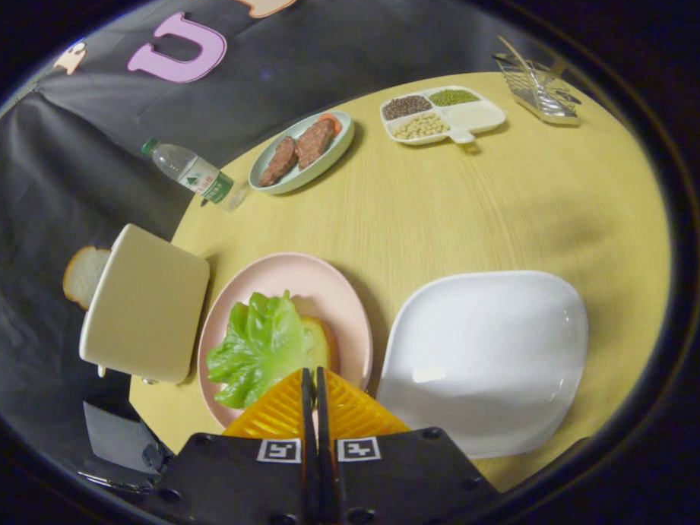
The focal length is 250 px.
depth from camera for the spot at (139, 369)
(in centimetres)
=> About 20.3 cm
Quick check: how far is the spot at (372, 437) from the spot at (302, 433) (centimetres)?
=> About 2.7 cm
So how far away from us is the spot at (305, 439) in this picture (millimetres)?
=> About 68 mm
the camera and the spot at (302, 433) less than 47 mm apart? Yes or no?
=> No
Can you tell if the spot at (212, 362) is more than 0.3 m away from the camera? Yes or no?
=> No
